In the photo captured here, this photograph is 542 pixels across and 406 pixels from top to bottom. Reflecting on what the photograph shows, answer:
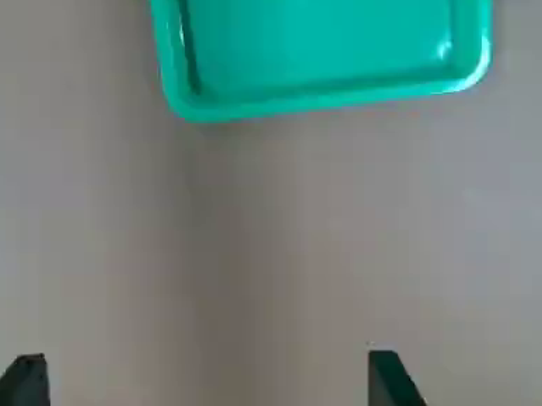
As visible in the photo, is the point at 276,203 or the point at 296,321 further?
the point at 296,321

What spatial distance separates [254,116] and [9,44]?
26.7cm

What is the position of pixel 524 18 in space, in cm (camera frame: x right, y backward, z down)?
(26.4, -56.4, -19.2)

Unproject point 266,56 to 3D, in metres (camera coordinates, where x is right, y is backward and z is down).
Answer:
(-0.005, -0.559, -0.153)

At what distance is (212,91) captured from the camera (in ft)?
1.857

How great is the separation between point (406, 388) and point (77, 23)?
52.5 centimetres

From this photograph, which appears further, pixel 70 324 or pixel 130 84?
pixel 70 324

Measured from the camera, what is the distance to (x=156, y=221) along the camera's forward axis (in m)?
0.602

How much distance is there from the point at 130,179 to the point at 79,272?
0.413ft

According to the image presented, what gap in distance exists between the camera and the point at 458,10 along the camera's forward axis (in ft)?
1.820

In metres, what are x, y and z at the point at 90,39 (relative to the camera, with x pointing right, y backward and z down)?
(-0.187, -0.542, -0.169)

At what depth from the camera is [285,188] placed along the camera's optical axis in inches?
23.64

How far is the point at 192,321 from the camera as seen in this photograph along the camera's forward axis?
0.639 m

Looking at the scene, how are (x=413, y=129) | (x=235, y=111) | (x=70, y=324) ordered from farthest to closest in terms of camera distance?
(x=70, y=324), (x=413, y=129), (x=235, y=111)

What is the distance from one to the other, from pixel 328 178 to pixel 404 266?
0.138 metres

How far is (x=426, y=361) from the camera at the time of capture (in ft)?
2.207

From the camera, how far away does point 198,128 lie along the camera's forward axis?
57.6 centimetres

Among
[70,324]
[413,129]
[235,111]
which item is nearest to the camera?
[235,111]

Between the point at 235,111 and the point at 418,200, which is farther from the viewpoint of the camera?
the point at 418,200

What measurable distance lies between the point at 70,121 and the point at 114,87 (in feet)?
0.197

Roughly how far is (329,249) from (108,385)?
12.29 inches

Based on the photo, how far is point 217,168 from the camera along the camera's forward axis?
59.0 cm

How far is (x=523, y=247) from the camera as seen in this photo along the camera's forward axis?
638 mm
